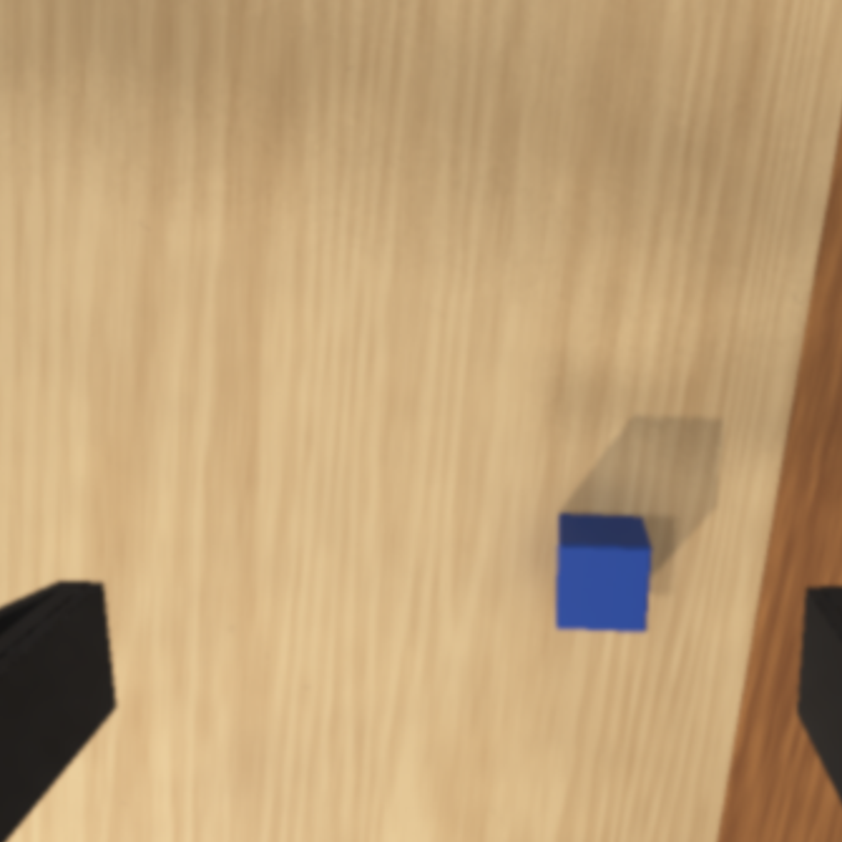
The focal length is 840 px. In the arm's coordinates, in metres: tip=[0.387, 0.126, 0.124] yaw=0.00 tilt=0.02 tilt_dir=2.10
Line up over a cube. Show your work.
Cube: pixel (601, 571)
Spot straight below the gripper: (508, 396)
Offset right in the image ~ 0.025 m
Offset up in the image ~ -0.042 m
Image right, in the arm's axes = (cos(yaw), sin(yaw)) = (cos(0.00), sin(0.00)) = (1.000, 0.000)
Image up, in the arm's axes = (-sin(yaw), cos(yaw)) = (0.000, 1.000)
Move = offset right * image right + offset up * image up = 0.025 * (1.000, 0.000) + (-0.042) * (0.000, 1.000) = (0.025, -0.042) m
New position = tip + move = (0.387, 0.126) + (0.025, -0.042) = (0.412, 0.084) m
Length of the move = sqrt(0.025**2 + (-0.042)**2) = 0.049 m
Already lined up (within 0.02 m)? 0.049 >= 0.02, so no
